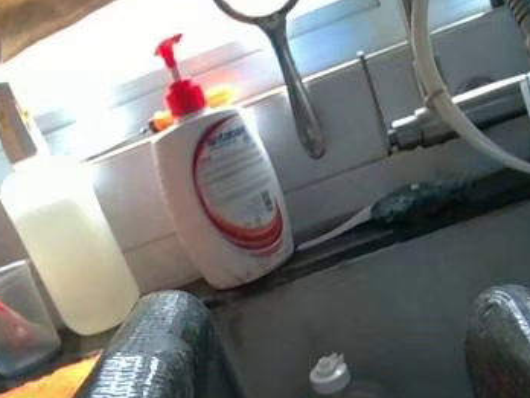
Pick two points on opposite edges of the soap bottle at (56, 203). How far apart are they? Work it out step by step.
True size ~ 6.7 cm
Edge pixels: (14, 225), (92, 186)
Size in the image = sqrt((92 - 14)**2 + (225 - 186)**2) = 87 px
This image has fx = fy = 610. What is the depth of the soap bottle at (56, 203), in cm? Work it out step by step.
Depth = focal length * true size / size in the image = 610 * 6.7 / 87 = 47.0 cm
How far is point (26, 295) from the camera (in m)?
0.475
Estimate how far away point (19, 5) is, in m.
0.463
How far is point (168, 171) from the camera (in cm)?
45.1
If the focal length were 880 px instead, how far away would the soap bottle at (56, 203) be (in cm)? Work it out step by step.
Depth = focal length * true size / size in the image = 880 * 6.7 / 87 = 67.8 cm
